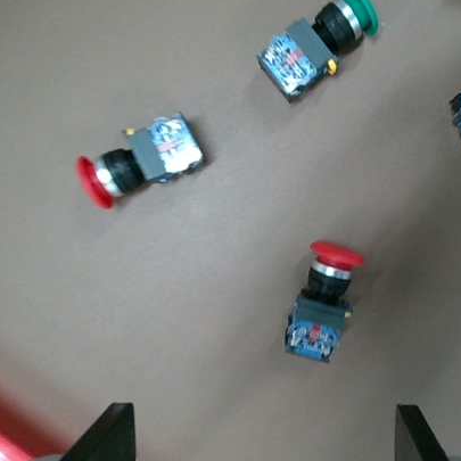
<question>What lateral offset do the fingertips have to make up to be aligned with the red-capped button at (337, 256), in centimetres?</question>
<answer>I'd say 3.9 centimetres to the right.</answer>
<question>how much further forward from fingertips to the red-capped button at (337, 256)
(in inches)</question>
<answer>5.1 inches or so.</answer>
